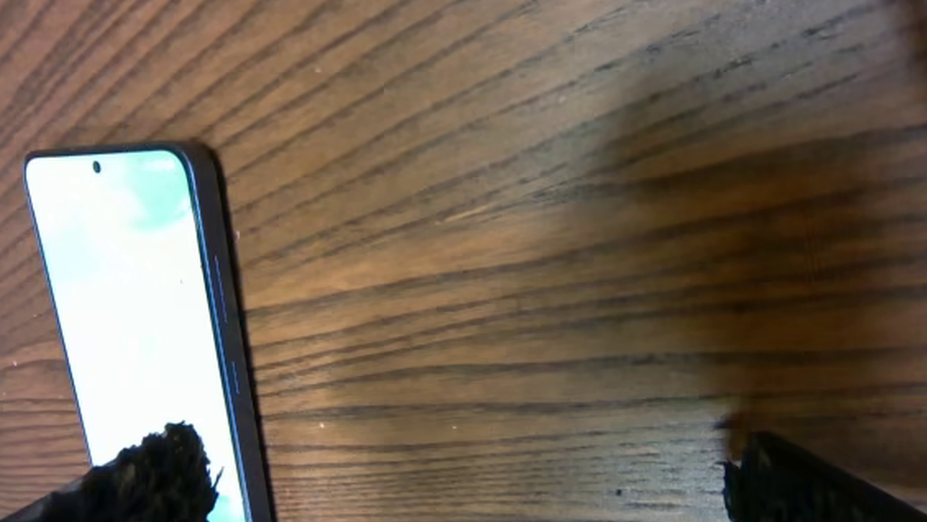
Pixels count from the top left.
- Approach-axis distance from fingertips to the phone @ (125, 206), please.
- Around 2.7 in to go.
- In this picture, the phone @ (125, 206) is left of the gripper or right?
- Easy: left.
